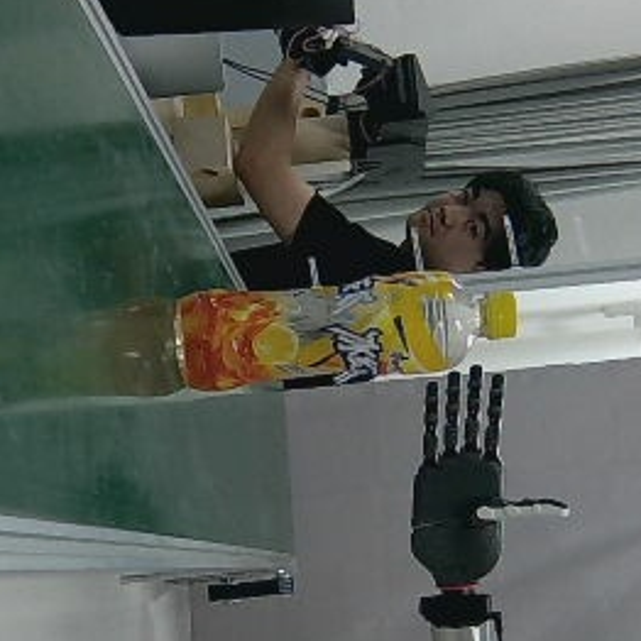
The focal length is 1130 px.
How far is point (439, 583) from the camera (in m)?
1.400
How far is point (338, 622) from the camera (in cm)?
177.5
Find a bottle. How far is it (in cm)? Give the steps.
Location: (365, 338)
Edge pixels: (343, 286), (351, 379)
Size in the image = sqrt((351 - 343)^2 + (379 - 286)^2) = 93 px
Real size ≈ 6.3 cm
Depth = focal length * real size / size in the image = 1130 * 6.3 / 93 = 76.5 cm
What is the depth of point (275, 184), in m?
2.017
